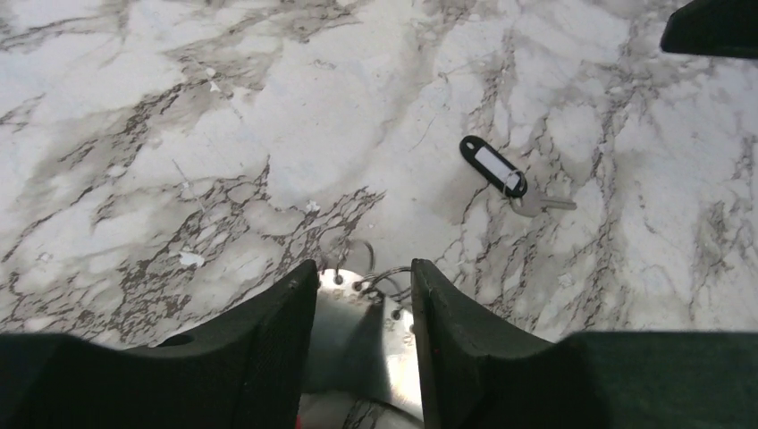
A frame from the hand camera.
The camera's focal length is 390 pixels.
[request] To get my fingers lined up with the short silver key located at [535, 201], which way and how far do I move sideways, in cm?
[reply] 10.1 cm to the right, roughly.
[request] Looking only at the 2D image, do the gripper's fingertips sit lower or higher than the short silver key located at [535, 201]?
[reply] The gripper's fingertips are lower in the 2D image.
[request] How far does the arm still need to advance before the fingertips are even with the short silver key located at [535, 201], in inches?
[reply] 3.0 in forward.
